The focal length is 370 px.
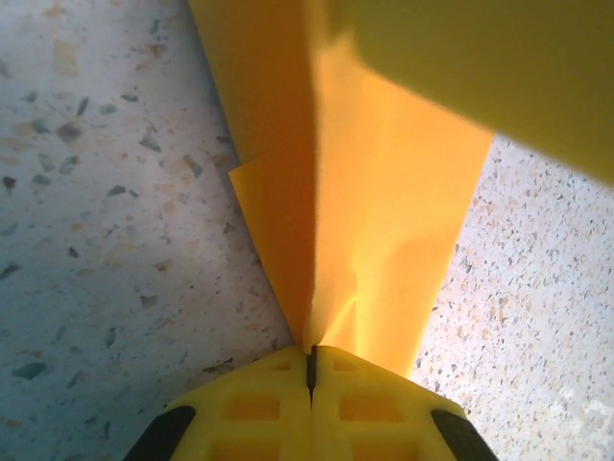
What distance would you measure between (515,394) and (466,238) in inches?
3.47

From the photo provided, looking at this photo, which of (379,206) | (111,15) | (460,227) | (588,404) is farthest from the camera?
(588,404)

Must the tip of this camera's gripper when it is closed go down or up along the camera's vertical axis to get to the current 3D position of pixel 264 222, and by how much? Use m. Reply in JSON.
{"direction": "up", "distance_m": 0.036}

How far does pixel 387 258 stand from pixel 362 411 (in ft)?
0.148

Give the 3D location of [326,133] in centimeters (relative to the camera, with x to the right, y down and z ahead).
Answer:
(0.4, -2.1, 8.2)

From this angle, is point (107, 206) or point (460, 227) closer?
point (107, 206)

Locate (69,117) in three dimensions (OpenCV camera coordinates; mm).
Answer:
(-39, -18, 61)

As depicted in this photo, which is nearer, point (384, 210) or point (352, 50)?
point (352, 50)

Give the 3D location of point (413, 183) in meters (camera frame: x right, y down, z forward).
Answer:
(0.030, -0.013, 0.105)

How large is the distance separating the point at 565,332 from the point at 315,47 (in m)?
0.188

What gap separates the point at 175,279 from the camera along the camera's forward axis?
74mm

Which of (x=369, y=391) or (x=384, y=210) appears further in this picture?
(x=384, y=210)

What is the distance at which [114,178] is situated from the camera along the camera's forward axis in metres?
0.066

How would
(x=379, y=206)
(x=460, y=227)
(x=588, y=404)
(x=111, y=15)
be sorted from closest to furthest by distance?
(x=111, y=15) < (x=379, y=206) < (x=460, y=227) < (x=588, y=404)

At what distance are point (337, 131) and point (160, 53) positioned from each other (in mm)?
39

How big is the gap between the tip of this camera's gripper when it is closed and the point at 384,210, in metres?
0.045

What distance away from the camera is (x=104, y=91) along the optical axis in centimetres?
6.3

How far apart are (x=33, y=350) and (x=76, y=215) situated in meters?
0.024

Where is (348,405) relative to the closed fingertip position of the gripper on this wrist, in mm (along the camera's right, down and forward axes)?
(7, -1, -24)

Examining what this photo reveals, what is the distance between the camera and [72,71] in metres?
0.060

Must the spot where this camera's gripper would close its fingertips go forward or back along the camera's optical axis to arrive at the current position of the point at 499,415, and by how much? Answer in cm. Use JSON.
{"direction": "forward", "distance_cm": 6.5}

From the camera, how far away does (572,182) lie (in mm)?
163

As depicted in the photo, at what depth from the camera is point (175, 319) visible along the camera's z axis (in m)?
0.076

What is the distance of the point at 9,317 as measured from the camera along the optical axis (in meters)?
0.061

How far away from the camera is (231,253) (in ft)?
0.263

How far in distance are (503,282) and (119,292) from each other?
0.134 m

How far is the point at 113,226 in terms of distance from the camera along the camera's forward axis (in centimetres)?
6.7
